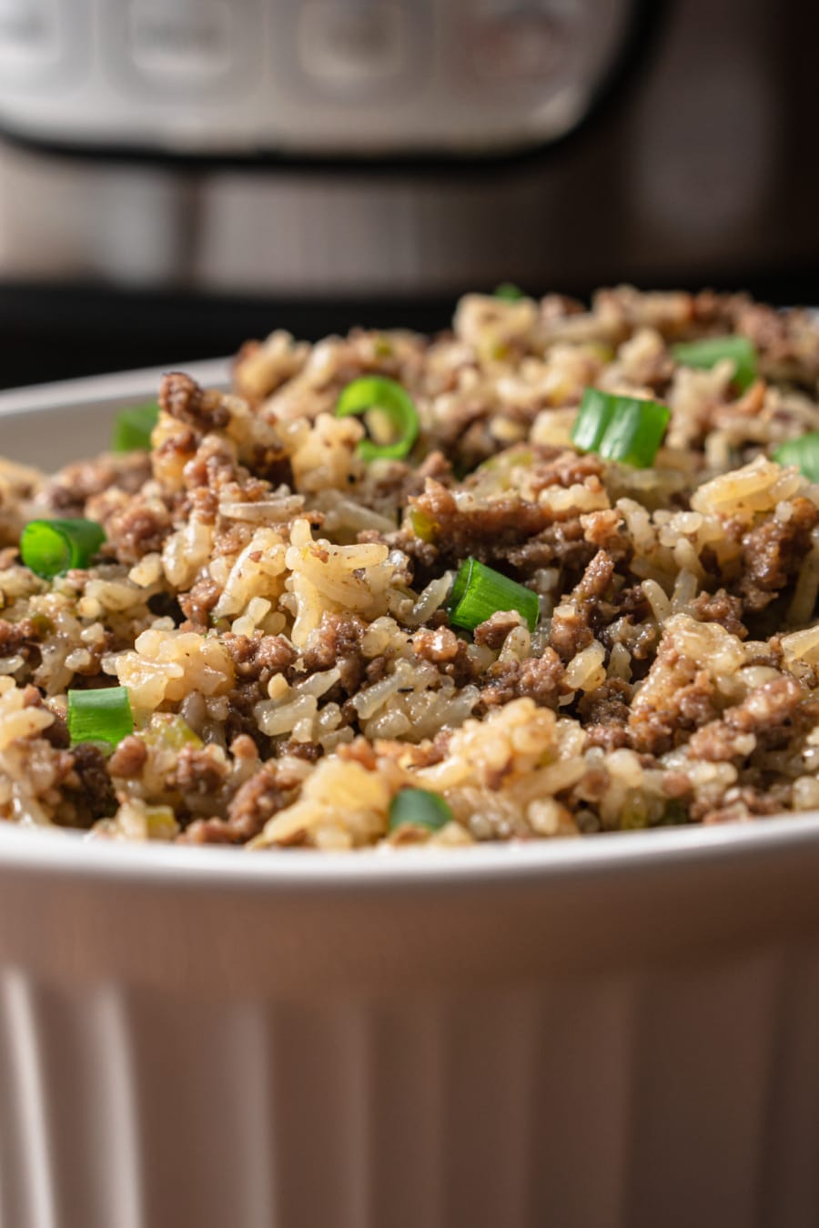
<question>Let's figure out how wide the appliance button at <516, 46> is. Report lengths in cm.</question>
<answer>1.7 cm</answer>
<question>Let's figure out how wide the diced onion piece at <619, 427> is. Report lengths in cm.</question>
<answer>0.9 cm</answer>
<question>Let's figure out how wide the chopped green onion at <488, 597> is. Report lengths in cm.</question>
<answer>0.8 cm</answer>
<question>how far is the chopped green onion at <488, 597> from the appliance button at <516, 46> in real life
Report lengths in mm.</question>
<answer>161 mm</answer>
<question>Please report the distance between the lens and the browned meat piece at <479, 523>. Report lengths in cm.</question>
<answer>26.8 cm</answer>
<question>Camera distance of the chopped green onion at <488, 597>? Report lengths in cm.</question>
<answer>25.8 cm</answer>
